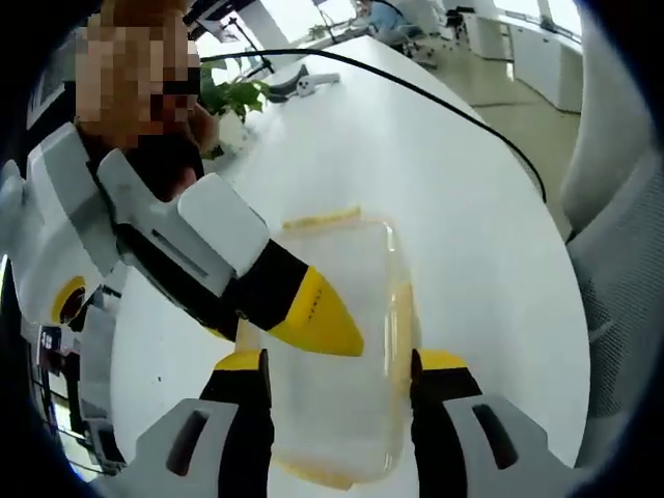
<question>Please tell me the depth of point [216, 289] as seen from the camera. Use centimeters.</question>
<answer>6.8</answer>
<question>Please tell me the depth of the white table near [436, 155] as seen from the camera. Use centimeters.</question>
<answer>23.7</answer>
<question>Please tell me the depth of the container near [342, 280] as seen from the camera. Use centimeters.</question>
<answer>21.0</answer>
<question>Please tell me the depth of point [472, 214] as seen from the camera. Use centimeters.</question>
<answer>18.5</answer>
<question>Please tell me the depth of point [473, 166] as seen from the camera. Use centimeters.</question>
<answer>20.7</answer>
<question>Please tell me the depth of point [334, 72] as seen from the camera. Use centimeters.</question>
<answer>57.9</answer>
